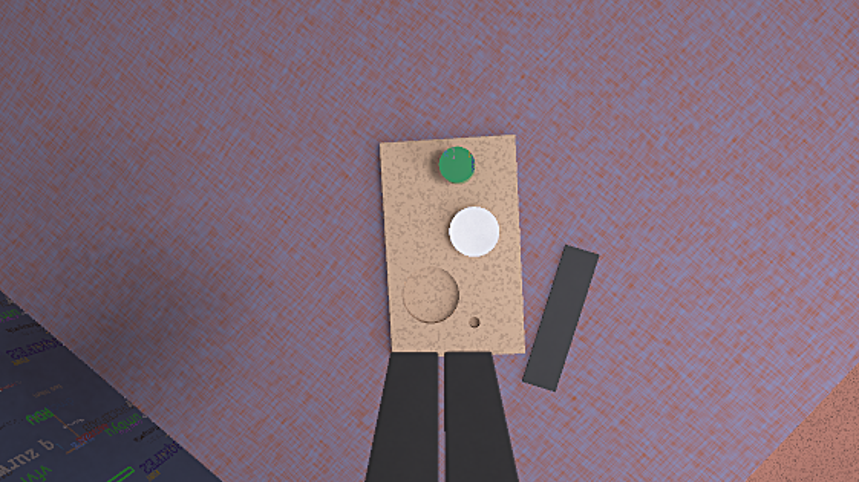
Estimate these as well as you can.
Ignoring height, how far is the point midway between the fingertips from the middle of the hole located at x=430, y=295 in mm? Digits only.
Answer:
48
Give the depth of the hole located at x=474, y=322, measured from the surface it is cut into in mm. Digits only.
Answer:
8
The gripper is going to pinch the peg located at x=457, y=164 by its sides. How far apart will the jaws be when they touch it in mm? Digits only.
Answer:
28
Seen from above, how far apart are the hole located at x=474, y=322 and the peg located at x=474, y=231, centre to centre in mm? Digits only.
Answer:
75
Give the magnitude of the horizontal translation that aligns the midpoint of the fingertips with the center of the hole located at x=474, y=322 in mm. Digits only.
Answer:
55
